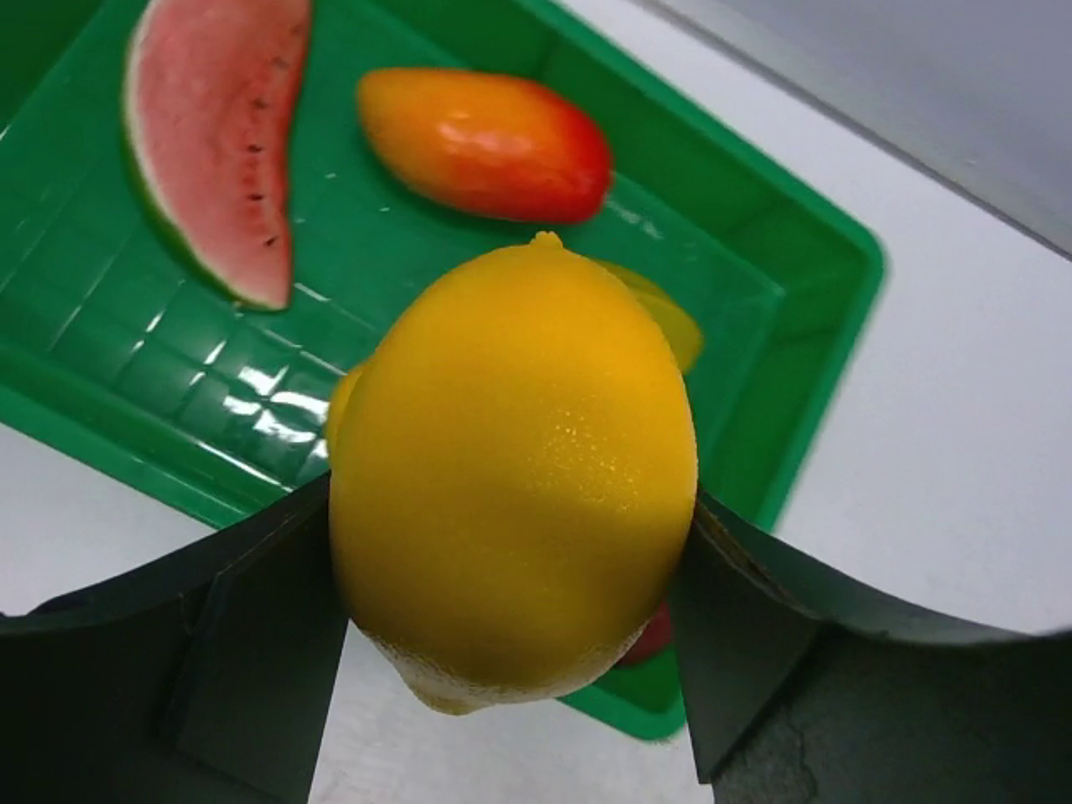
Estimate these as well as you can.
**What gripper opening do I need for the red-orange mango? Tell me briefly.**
Close to 5.8 centimeters.

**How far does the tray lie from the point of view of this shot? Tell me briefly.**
The depth is 32.8 centimeters.

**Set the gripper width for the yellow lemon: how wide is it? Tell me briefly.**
6.3 centimeters wide.

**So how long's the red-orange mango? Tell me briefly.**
Around 10.7 centimeters, longest side.

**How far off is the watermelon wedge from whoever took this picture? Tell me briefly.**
26.3 centimeters from the camera.

